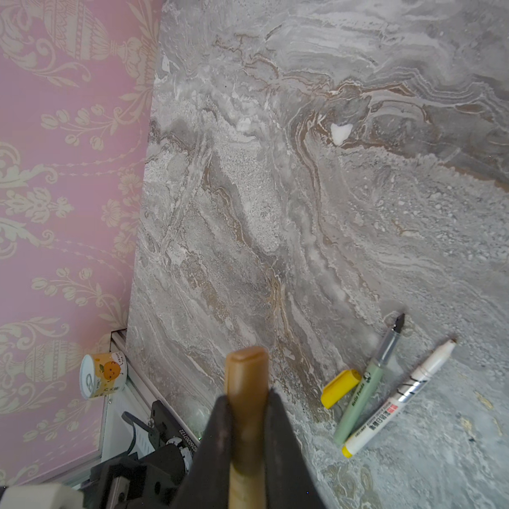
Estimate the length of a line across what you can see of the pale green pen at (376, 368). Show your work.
Real span ≈ 12.2 cm
Edge pixels: (337, 444), (404, 314)
Span in pixels = √((404 - 337)² + (444 - 314)²) = 146 px
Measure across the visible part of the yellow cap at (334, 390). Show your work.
Real span ≈ 4.3 cm
Edge pixels: (321, 402), (357, 371)
Span in pixels = √((357 - 321)² + (402 - 371)²) = 48 px
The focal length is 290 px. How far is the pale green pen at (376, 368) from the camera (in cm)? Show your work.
Depth = focal length × real span / span in pixels = 290 × 12.2 / 146 = 24.2 cm
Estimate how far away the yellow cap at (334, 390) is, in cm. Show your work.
Depth = focal length × real span / span in pixels = 290 × 4.3 / 48 = 26.0 cm
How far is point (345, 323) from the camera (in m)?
0.251
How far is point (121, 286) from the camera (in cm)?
61.8
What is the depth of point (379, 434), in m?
0.232
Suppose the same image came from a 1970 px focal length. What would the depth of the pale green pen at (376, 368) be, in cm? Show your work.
Depth = focal length × real span / span in pixels = 1970 × 12.2 / 146 = 164.6 cm
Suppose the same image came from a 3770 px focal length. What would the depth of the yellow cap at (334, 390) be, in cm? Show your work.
Depth = focal length × real span / span in pixels = 3770 × 4.3 / 48 = 337.7 cm
